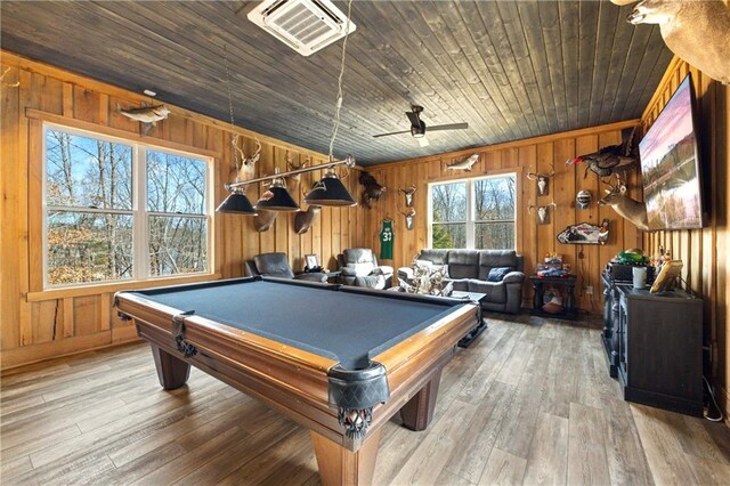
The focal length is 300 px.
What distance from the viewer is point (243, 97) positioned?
3.53 m

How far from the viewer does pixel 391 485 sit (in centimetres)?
149

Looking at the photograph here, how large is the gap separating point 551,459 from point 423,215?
5044 mm

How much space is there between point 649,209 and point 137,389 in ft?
16.6

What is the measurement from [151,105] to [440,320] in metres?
4.06

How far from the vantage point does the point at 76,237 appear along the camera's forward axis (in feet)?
10.8

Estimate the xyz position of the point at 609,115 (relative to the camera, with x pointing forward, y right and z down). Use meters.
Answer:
(4.13, 3.34, -1.74)

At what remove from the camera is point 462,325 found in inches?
67.1

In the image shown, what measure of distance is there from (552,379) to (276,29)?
11.7ft

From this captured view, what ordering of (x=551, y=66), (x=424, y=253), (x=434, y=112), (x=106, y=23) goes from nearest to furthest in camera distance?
1. (x=106, y=23)
2. (x=551, y=66)
3. (x=434, y=112)
4. (x=424, y=253)

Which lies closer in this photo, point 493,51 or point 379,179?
point 493,51

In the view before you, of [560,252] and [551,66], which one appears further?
[560,252]

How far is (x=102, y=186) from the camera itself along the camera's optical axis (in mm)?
3445

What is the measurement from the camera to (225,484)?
1.51 metres

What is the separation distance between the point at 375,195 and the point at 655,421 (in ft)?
18.0

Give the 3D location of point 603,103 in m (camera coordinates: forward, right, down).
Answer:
(3.71, 2.93, -1.71)

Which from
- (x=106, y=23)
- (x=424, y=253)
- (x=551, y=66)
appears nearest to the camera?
(x=106, y=23)

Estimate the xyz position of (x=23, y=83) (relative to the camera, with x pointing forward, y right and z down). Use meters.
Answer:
(2.84, -3.21, -1.49)

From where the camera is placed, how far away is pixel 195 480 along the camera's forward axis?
1.52 meters

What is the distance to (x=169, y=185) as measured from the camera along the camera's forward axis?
4004mm

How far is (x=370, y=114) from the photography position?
400cm

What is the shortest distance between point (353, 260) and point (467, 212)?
247cm

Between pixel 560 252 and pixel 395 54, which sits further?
pixel 560 252
